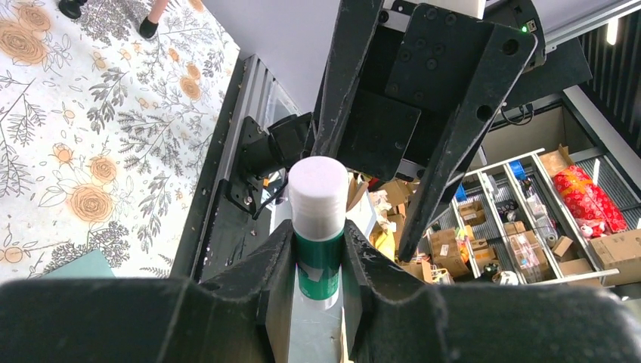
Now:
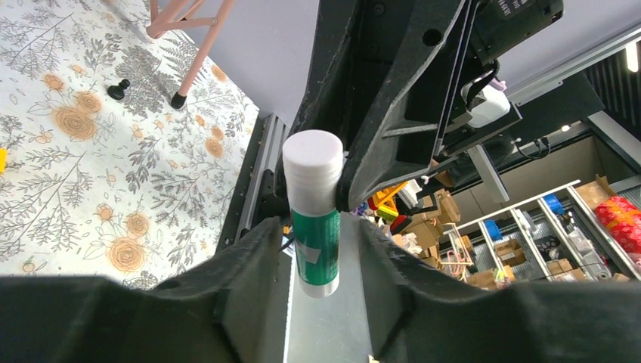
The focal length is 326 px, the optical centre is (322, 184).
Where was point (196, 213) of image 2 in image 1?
[171, 160]
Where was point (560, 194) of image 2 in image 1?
[524, 161]
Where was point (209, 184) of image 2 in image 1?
[184, 129]
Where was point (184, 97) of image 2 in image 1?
[155, 25]
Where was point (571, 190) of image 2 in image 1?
[535, 158]
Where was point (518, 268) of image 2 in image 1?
[478, 228]
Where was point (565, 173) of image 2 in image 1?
[532, 140]
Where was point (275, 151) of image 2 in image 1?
[256, 97]
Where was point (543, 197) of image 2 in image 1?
[508, 163]
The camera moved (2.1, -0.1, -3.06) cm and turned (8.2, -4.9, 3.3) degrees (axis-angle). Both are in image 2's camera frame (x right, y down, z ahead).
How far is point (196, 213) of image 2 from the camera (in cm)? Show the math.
Match in image 1: (171, 160)
Lens distortion: small
Corrected for the turn = (171, 160) rotated by (-8.2, 4.9, -3.3) degrees = (204, 214)
Shift in x = 204 - 196 = 8 px, too small to triangulate
Depth by eye ≈ 48.0 cm
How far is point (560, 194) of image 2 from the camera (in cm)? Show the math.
Match in image 1: (524, 161)
Lens distortion: small
Corrected for the turn = (524, 161) rotated by (-8.2, 4.9, -3.3) degrees = (564, 195)
Shift in x = 564 - 560 = 4 px, too small to triangulate
Depth by eye ≈ 380.9 cm
